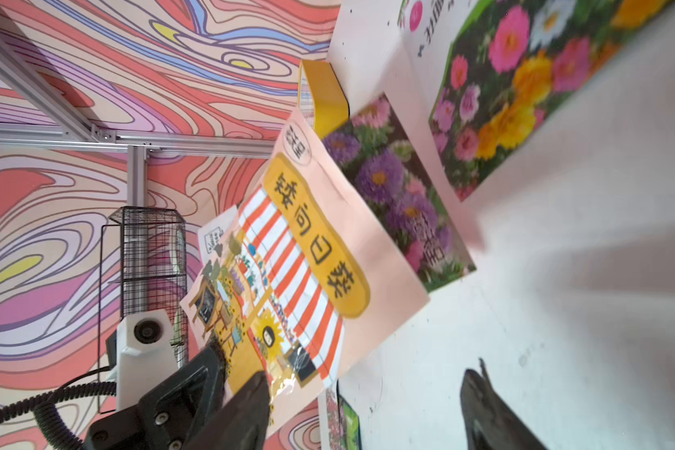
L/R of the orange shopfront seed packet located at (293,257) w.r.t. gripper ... left
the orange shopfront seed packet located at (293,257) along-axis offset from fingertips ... 6.1 cm
